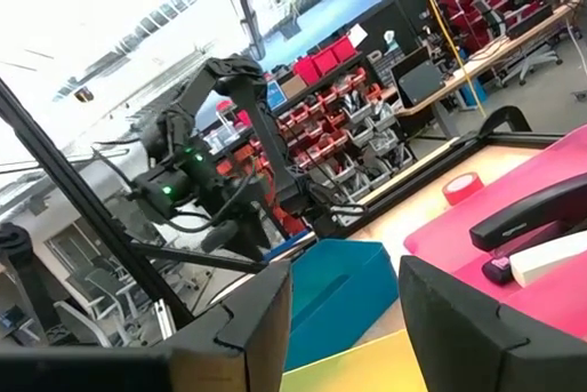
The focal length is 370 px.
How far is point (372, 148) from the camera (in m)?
2.462
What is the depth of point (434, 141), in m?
3.299
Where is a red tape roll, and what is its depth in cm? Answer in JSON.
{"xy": [465, 184], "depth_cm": 58.2}
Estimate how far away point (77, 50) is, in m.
3.386
